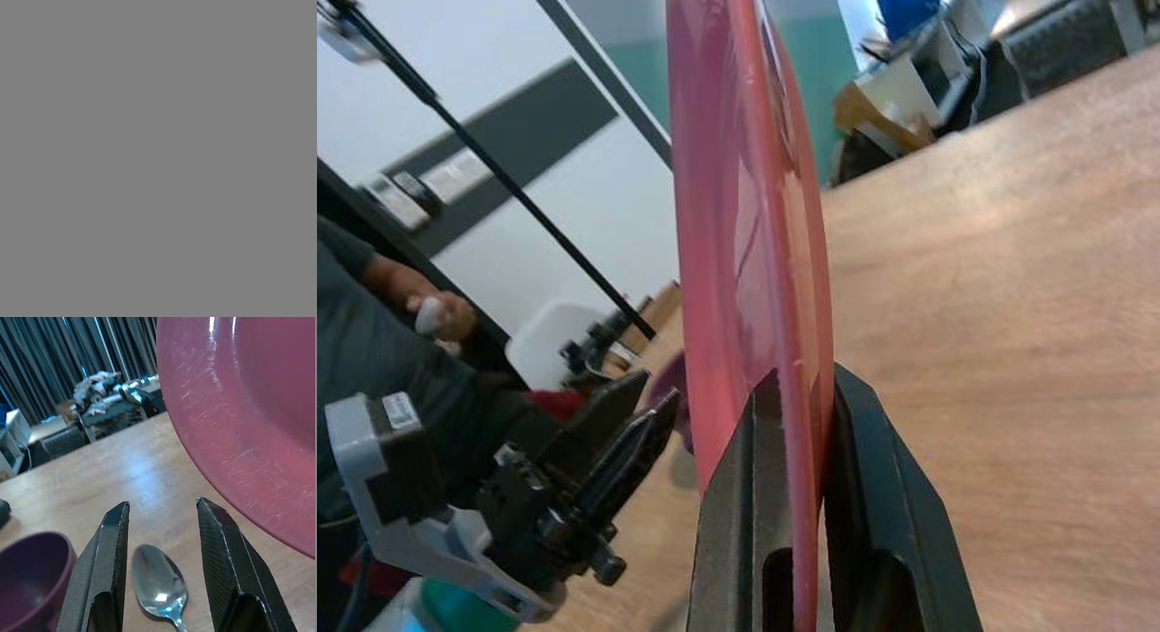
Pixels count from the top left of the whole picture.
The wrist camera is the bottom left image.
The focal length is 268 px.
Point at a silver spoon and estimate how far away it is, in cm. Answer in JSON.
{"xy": [157, 586], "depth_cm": 21.1}
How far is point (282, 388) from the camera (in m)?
0.123
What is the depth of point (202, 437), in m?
0.125
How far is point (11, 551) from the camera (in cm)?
23.3
